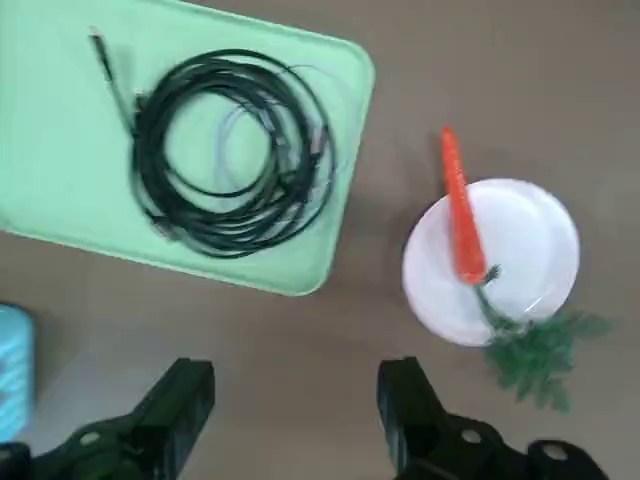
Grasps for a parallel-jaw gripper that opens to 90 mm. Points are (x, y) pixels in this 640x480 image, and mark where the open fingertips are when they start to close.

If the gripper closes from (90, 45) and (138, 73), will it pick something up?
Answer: Yes

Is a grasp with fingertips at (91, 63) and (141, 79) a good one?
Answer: Yes

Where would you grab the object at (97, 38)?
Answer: [[99, 61], [131, 66]]

